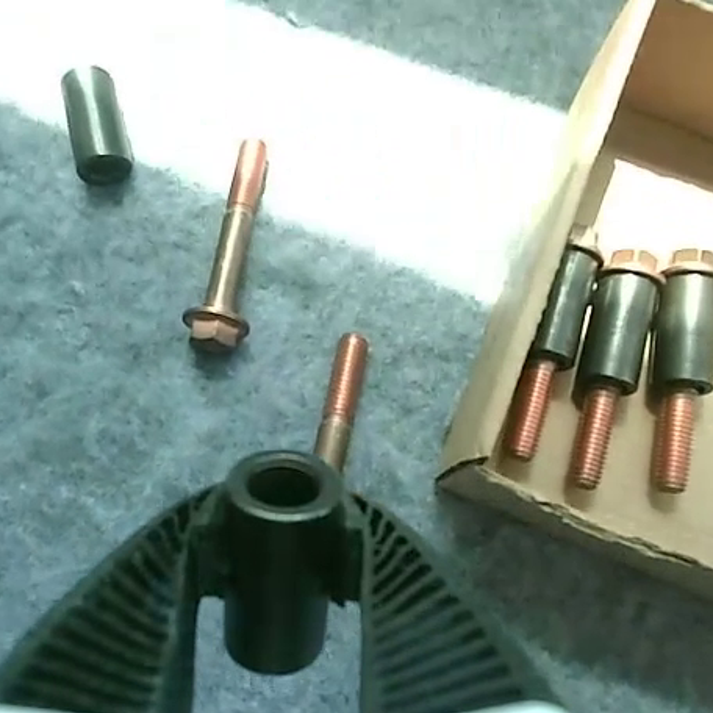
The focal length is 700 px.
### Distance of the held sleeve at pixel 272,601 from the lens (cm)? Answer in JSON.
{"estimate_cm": 11.8}

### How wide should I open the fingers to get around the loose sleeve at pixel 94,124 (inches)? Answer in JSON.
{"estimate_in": 0.7}

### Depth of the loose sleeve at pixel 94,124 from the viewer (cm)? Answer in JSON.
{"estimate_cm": 22.4}

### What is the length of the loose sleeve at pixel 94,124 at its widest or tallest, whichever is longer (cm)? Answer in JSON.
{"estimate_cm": 3.8}

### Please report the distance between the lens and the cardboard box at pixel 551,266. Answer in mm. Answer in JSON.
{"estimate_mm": 180}

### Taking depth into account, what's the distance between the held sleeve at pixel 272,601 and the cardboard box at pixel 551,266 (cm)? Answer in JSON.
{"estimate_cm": 11.2}

